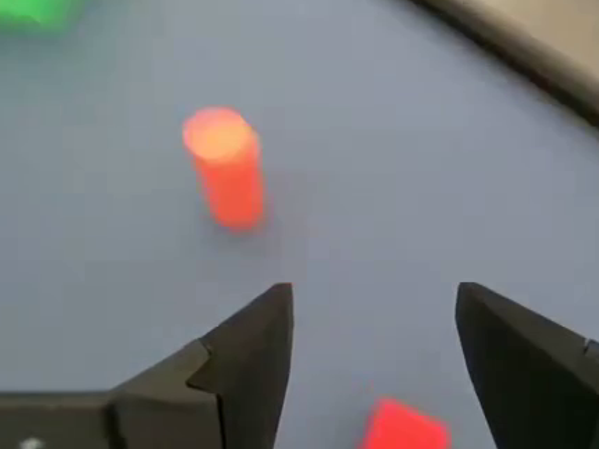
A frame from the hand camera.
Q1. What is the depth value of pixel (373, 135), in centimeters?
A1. 26.5 cm

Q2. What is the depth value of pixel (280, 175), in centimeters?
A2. 25.1 cm

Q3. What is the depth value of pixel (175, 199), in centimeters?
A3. 24.3 cm

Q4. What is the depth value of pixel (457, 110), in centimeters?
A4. 27.5 cm

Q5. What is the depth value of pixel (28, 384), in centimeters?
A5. 19.8 cm

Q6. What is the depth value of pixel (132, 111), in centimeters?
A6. 27.4 cm

